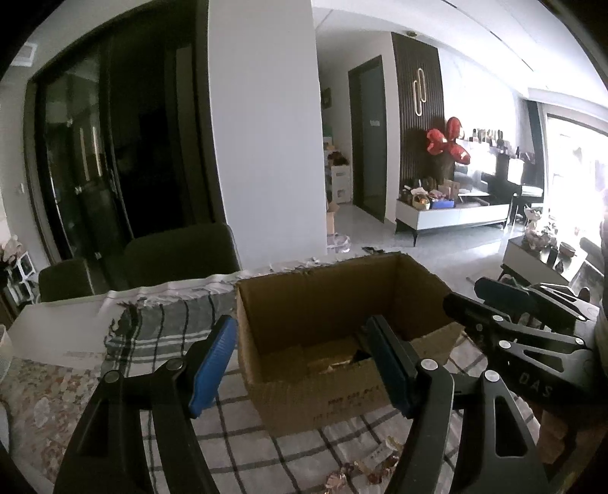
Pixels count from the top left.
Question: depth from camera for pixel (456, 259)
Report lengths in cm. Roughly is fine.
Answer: 194 cm, roughly.

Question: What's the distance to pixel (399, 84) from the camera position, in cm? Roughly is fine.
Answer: Its depth is about 174 cm.

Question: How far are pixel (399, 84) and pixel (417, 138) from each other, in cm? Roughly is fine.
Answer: Roughly 62 cm.

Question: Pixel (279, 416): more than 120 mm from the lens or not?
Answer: yes

